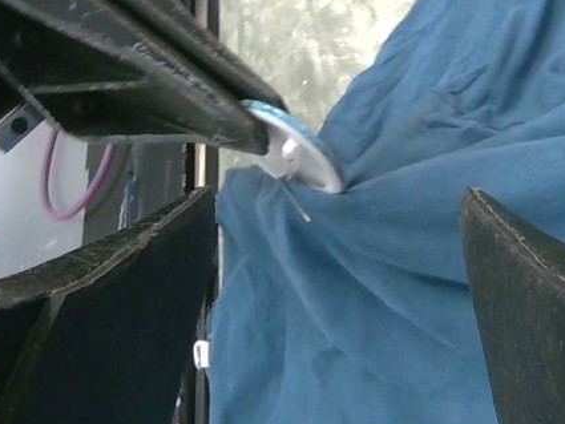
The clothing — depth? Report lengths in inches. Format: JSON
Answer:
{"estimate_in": 10.1}
